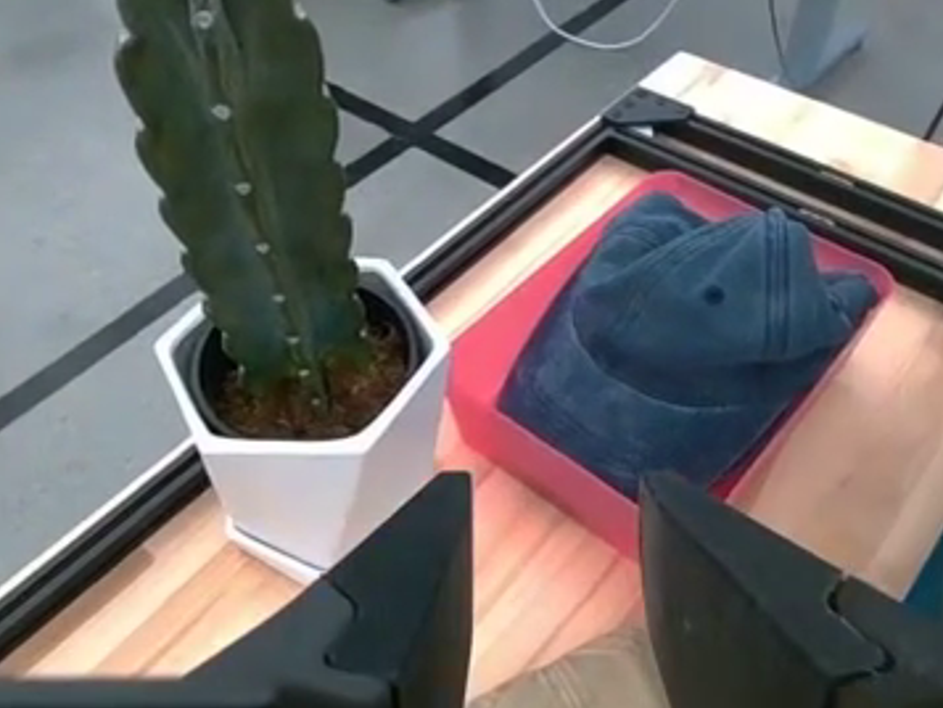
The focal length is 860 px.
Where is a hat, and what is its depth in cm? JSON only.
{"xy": [696, 328], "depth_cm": 46.3}
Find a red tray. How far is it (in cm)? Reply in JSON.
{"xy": [489, 344], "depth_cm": 54.6}
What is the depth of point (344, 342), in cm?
41.3
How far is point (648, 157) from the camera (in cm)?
73.5
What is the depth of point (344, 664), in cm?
6.1
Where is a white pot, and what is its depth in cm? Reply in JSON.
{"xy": [307, 492], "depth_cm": 41.5}
